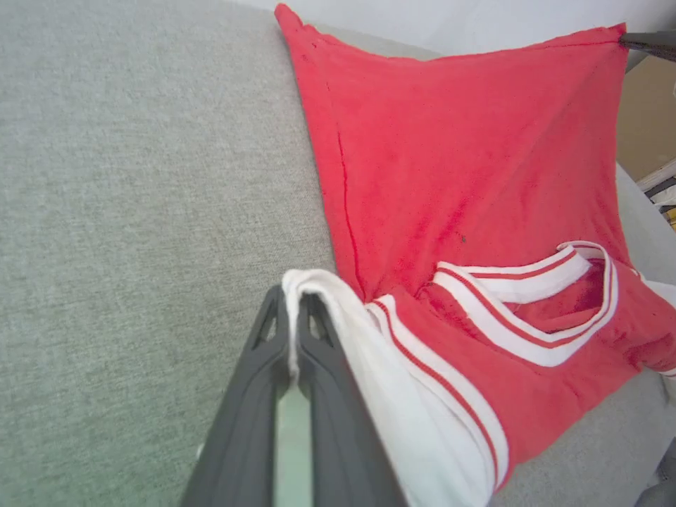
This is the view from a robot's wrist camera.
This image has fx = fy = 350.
The camera depth at the spot at pixel (477, 200) is 229 mm.
The depth of the spot at pixel (282, 361) is 75 mm.
The extra depth of the spot at pixel (74, 31) over the spot at pixel (44, 208) is 58 mm.
The range from the camera to the spot at pixel (469, 219) is 221 mm.
The camera is separated from the spot at pixel (421, 208) by 209 mm.
Between the spot at pixel (203, 96) and the spot at pixel (282, 361), the distance is 172 mm.
The spot at pixel (203, 96) lies at roughly 188 mm from the camera.
The distance from the spot at pixel (74, 31) to the spot at pixel (469, 219) is 258 mm.
